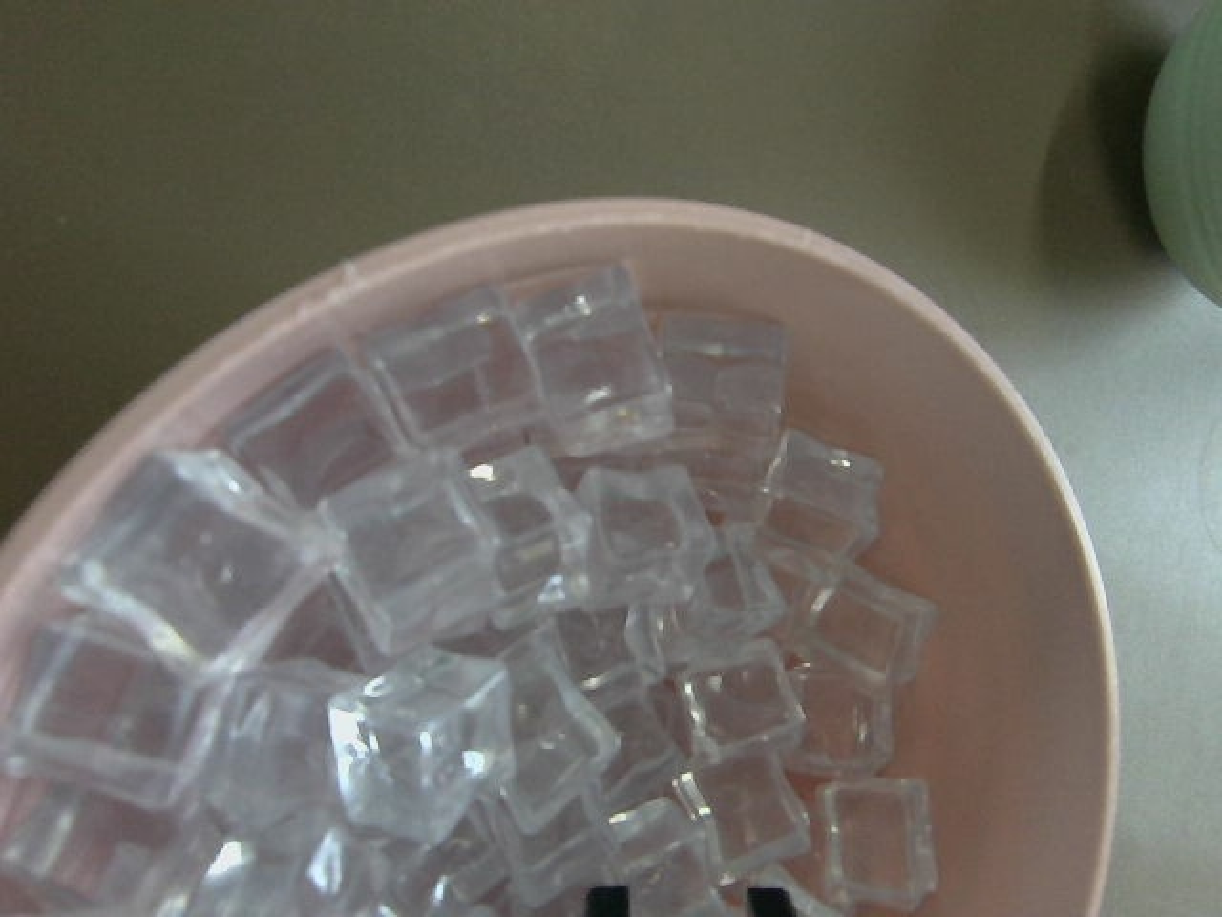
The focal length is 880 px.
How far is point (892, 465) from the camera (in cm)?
18.0
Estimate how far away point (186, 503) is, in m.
0.12
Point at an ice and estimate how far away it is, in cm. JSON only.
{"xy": [422, 744], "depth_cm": 15.7}
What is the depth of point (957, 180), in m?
0.28
